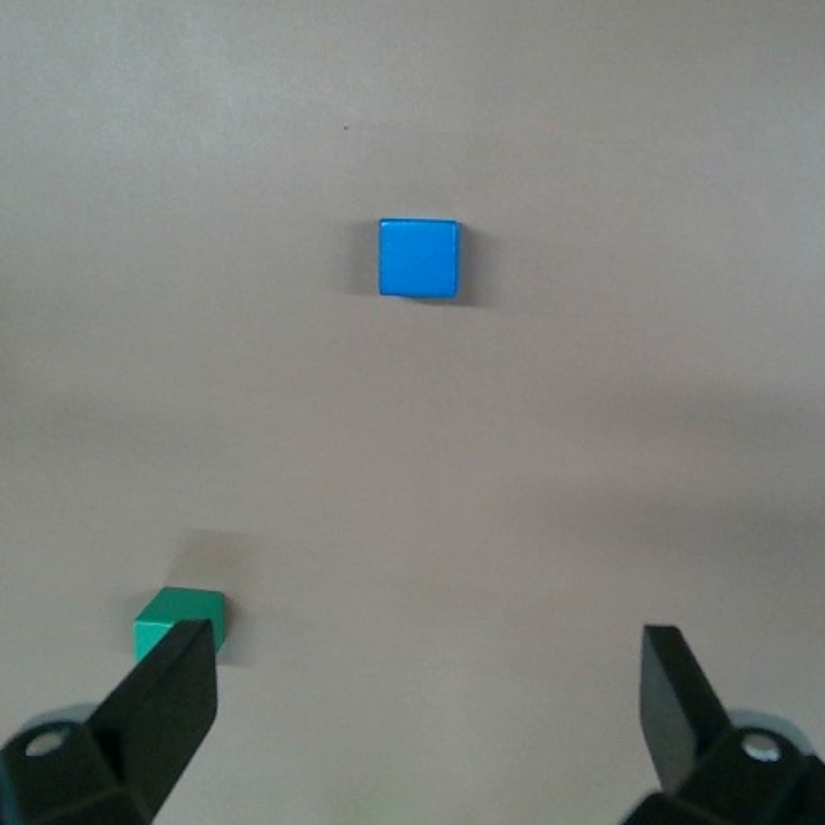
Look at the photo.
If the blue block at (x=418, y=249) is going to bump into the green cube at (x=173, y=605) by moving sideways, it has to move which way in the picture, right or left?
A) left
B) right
A
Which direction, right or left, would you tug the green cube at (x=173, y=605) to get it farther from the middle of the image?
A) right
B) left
B
